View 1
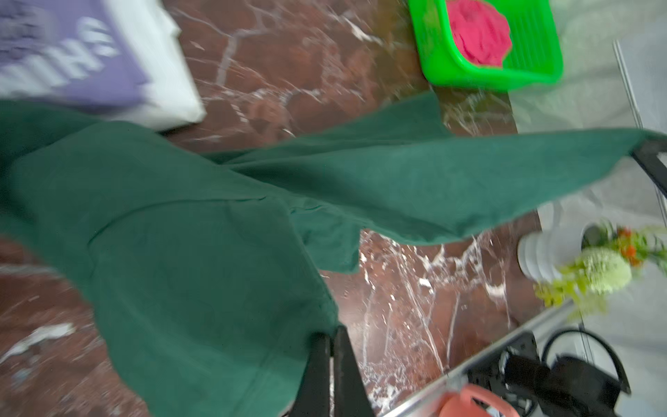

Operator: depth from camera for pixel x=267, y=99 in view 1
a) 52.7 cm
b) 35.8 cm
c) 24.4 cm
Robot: b) 35.8 cm
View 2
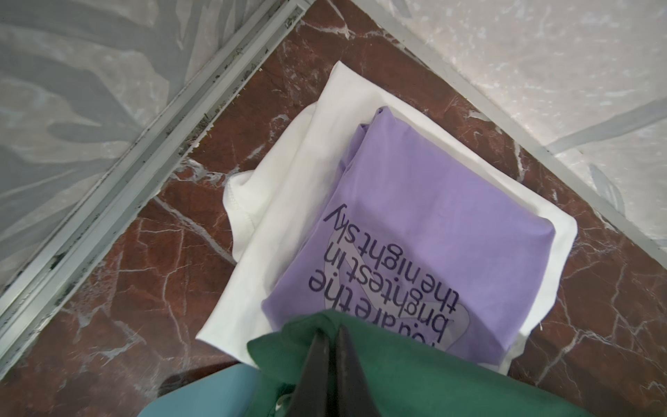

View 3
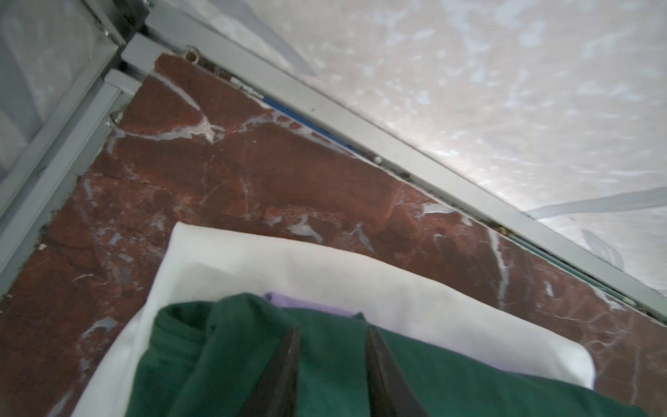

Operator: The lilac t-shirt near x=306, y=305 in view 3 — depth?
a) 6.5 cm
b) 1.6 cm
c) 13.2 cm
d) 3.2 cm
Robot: c) 13.2 cm
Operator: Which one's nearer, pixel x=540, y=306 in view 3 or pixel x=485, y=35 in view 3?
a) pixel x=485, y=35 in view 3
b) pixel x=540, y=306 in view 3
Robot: a) pixel x=485, y=35 in view 3
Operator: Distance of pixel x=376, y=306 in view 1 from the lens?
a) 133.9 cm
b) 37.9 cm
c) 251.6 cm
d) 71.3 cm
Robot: b) 37.9 cm
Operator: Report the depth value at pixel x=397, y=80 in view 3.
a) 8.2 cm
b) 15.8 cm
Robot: b) 15.8 cm
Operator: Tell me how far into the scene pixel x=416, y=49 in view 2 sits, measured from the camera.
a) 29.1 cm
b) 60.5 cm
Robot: a) 29.1 cm
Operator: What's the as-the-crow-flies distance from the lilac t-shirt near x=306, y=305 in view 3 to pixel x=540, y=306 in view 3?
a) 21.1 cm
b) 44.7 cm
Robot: a) 21.1 cm
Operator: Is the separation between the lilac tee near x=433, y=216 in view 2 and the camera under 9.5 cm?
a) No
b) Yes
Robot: a) No
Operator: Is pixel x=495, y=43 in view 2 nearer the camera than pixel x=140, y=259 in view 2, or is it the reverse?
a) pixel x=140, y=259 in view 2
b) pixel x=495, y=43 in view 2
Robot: a) pixel x=140, y=259 in view 2
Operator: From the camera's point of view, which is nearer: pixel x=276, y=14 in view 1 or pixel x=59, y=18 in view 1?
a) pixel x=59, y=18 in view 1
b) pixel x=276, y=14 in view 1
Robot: a) pixel x=59, y=18 in view 1
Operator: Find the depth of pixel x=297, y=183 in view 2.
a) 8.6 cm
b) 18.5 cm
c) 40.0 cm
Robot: b) 18.5 cm
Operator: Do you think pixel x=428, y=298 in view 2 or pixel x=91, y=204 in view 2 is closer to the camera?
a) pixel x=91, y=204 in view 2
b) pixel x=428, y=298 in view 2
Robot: b) pixel x=428, y=298 in view 2
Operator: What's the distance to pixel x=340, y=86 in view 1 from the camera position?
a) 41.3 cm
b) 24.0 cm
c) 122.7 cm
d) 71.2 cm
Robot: a) 41.3 cm
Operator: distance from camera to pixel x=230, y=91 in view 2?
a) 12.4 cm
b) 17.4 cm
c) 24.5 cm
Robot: c) 24.5 cm
